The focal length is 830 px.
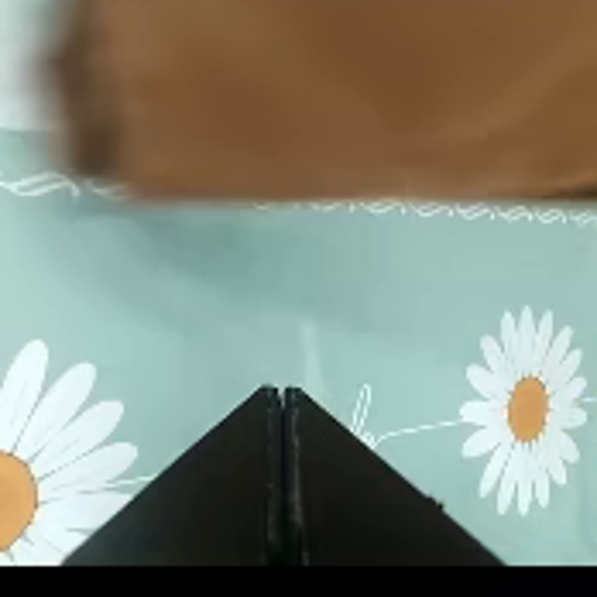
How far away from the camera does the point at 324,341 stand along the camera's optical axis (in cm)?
38.4

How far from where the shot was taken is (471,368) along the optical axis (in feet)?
1.473

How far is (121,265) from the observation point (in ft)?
1.048

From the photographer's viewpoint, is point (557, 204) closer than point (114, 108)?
No

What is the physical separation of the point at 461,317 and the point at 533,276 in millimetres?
66

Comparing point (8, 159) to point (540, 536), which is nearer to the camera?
point (8, 159)

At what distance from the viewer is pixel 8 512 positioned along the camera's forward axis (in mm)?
292

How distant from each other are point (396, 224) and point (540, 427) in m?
0.166

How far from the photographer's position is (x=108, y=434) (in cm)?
31.7

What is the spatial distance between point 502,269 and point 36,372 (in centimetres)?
27.0

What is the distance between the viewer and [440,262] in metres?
0.432

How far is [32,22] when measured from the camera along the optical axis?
295 millimetres

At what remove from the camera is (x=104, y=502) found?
0.316 metres

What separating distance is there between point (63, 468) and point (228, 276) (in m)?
0.103

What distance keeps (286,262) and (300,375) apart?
52mm

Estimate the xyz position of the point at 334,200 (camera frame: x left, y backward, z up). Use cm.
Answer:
(-1.7, -38.3, 4.6)

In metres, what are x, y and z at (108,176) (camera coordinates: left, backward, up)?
(0.073, -0.315, 0.047)

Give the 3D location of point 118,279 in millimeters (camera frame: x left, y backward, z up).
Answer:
(70, -319, 7)

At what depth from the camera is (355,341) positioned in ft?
1.299

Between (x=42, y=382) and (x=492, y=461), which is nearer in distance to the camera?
(x=42, y=382)

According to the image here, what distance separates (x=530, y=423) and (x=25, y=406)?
0.300 metres
